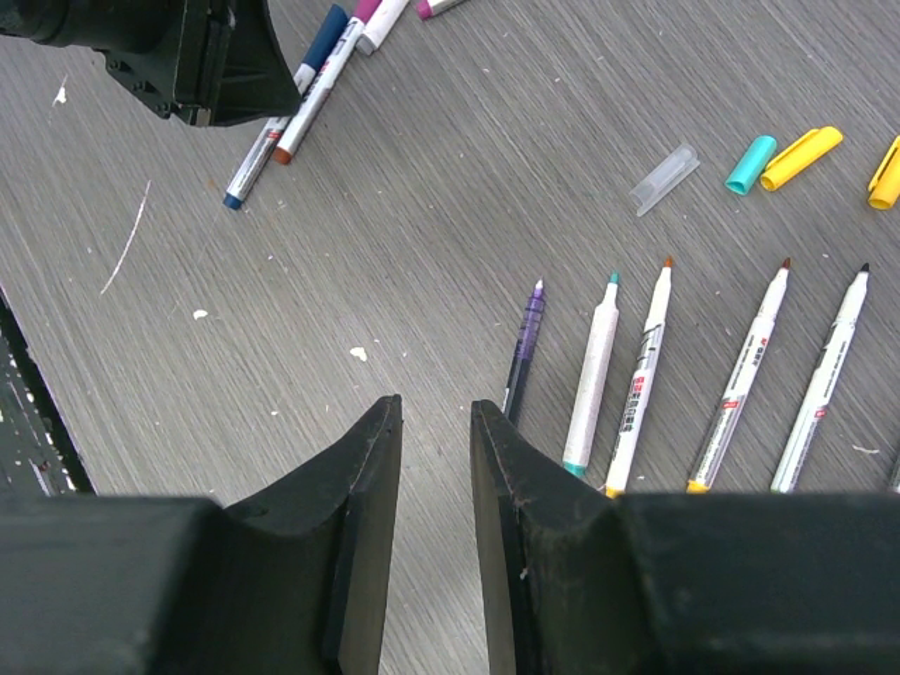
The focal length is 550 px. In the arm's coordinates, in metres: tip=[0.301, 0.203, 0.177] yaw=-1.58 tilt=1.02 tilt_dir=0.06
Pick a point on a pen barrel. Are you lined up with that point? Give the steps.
Pen barrel: at (592, 383)
Spot straight below the gripper: (473, 415)
Gap right in the picture ≈ 0.064 m
Gap up in the picture ≈ 0.017 m
Picture right, in the arm's axes = (cos(yaw), sin(yaw)) = (cos(-1.58), sin(-1.58)) = (-0.009, -1.000)
Picture up, in the arm's axes = (-sin(yaw), cos(yaw)) = (1.000, -0.009)
Move = gap right × picture right + gap up × picture up = 0.064 × (-0.009, -1.000) + 0.017 × (1.000, -0.009) = (0.016, -0.064) m
Target = tip + move = (0.301, 0.203) + (0.016, -0.064) = (0.317, 0.139) m
Distance to move = √(0.016² + (-0.064)²) = 0.066 m
Lined up (within 0.02 m)? 0.066 ≥ 0.02, so no
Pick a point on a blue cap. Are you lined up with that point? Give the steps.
Blue cap: at (761, 151)
Spot straight below the gripper: (473, 415)
Gap right in the picture ≈ 0.156 m
Gap up in the picture ≈ 0.137 m
Picture right, in the arm's axes = (cos(yaw), sin(yaw)) = (cos(-1.58), sin(-1.58)) = (-0.009, -1.000)
Picture up, in the arm's axes = (-sin(yaw), cos(yaw)) = (1.000, -0.009)
Move = gap right × picture right + gap up × picture up = 0.156 × (-0.009, -1.000) + 0.137 × (1.000, -0.009) = (0.136, -0.157) m
Target = tip + move = (0.301, 0.203) + (0.136, -0.157) = (0.437, 0.046) m
Distance to move = √(0.136² + (-0.157)²) = 0.208 m
Lined up (within 0.02 m)? 0.208 ≥ 0.02, so no
